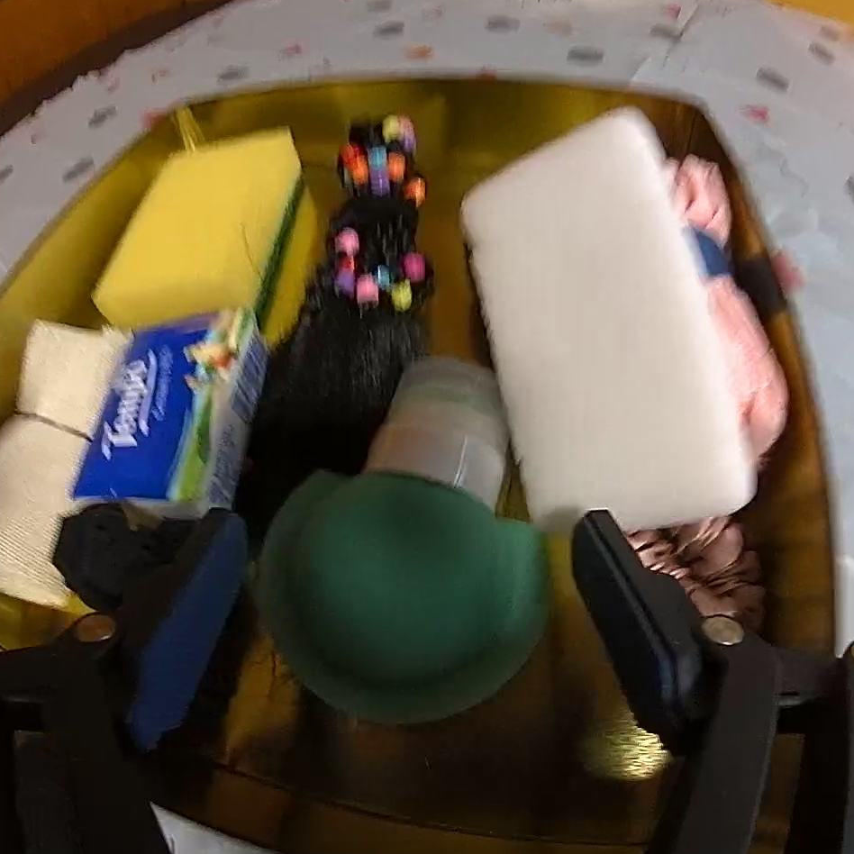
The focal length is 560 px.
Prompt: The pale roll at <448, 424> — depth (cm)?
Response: 14.1 cm

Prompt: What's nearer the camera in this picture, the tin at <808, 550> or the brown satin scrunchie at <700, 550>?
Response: The tin

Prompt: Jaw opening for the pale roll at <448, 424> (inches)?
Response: 1.3 in

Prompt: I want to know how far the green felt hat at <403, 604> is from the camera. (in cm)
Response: 11.8 cm

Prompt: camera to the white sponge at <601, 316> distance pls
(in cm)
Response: 12.4 cm

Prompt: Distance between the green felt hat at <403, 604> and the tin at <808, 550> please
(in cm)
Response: 9.6 cm

